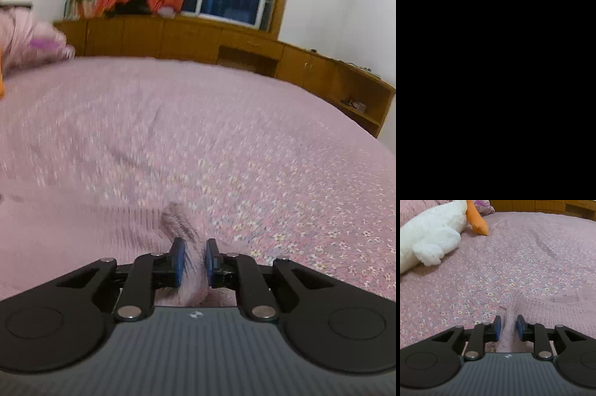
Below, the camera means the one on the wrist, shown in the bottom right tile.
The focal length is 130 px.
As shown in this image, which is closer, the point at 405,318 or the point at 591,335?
the point at 591,335

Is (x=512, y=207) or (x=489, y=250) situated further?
(x=512, y=207)

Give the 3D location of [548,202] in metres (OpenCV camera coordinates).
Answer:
(0.860, -1.666, 1.600)

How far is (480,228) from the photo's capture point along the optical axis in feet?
1.632

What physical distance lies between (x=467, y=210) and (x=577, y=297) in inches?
24.76

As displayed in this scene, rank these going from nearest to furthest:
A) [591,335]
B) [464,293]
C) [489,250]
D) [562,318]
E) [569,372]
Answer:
[569,372], [591,335], [562,318], [464,293], [489,250]

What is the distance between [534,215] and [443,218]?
33.18 inches

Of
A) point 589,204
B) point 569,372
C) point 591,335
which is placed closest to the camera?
point 569,372

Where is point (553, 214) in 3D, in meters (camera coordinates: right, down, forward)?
(0.532, -0.815, 0.951)

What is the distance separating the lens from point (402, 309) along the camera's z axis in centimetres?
22.9

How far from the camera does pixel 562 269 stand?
0.916 feet

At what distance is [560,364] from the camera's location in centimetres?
4.9

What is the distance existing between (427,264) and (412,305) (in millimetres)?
142

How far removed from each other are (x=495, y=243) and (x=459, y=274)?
205 millimetres

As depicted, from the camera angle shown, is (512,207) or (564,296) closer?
(564,296)

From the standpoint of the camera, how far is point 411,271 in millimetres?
361

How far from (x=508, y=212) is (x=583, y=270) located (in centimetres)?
123.4

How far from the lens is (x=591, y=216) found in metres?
1.546

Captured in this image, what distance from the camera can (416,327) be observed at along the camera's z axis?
0.644 feet

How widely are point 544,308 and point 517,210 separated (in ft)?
7.548

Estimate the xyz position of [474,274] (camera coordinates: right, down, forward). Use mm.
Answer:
(-57, -57, 299)

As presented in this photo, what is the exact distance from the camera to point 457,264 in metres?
0.347

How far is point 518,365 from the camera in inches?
2.08
